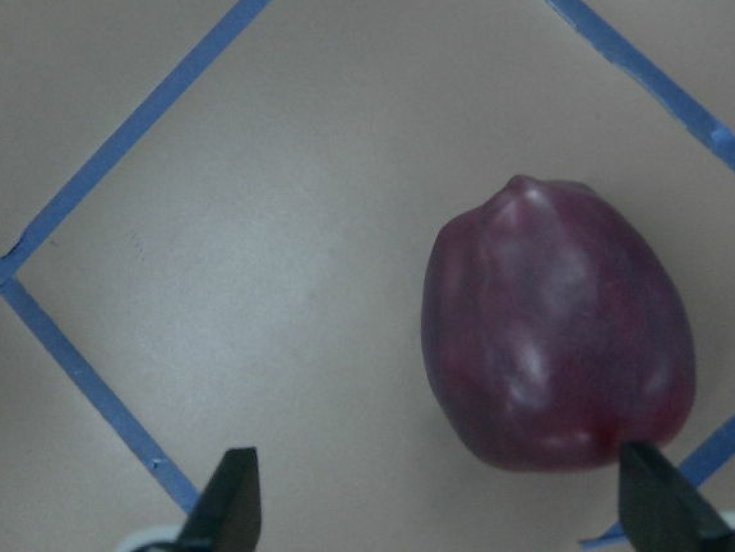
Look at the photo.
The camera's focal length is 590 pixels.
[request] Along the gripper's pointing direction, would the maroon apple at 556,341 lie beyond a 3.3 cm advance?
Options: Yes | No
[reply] No
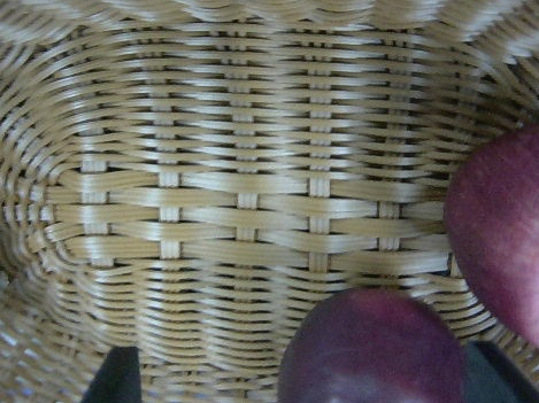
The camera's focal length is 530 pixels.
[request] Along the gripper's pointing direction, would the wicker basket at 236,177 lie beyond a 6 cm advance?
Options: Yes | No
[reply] Yes
